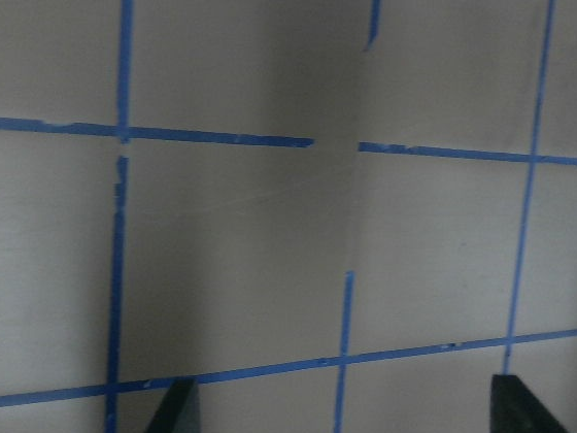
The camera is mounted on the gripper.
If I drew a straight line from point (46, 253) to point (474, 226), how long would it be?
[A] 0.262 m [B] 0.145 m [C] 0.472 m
C
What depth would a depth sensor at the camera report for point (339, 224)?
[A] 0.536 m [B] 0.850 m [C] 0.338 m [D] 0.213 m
A
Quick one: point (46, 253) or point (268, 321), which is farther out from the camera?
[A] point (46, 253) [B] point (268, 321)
B
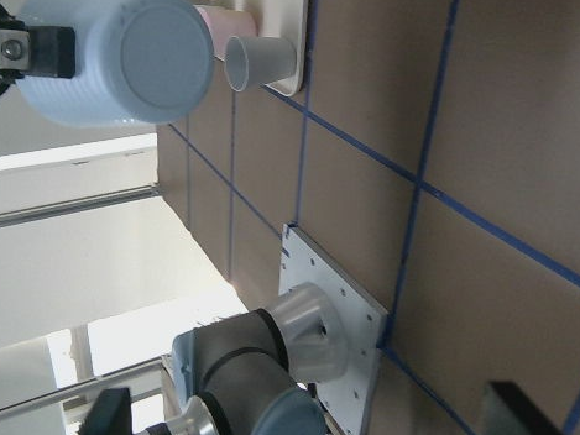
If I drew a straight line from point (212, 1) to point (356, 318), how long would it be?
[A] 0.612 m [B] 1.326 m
A
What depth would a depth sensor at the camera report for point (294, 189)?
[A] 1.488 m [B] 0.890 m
B
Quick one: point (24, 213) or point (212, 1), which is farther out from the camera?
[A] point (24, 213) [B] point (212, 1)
A
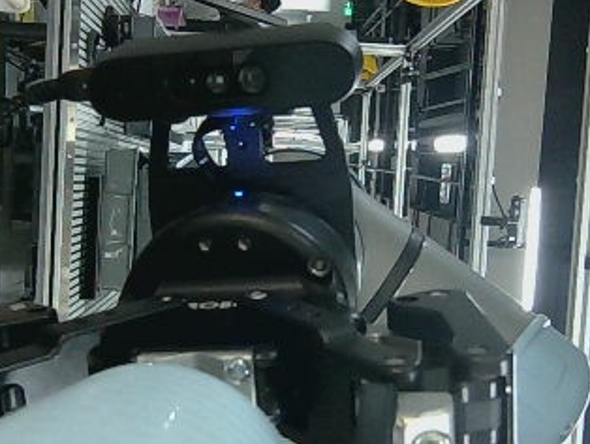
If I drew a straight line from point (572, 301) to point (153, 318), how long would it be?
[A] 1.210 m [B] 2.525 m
A
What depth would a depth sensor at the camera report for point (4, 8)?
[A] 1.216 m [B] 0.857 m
B
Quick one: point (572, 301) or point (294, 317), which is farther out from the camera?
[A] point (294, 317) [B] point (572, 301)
B
